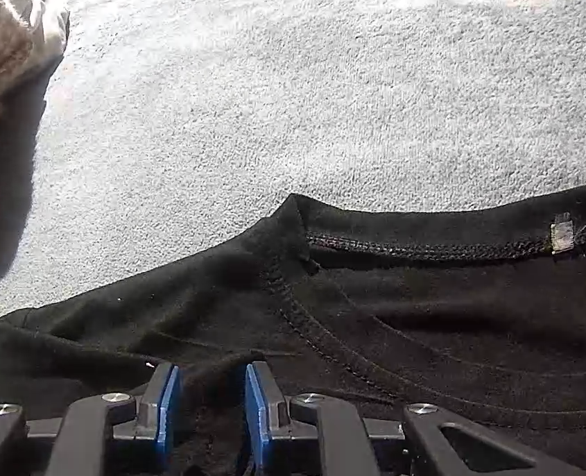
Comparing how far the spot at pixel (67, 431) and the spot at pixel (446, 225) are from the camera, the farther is the spot at pixel (446, 225).
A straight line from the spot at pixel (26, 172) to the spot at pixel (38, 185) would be 2.3 cm long.
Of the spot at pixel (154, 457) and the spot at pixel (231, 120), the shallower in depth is the spot at pixel (154, 457).
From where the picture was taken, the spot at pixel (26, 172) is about 31.2 cm away.
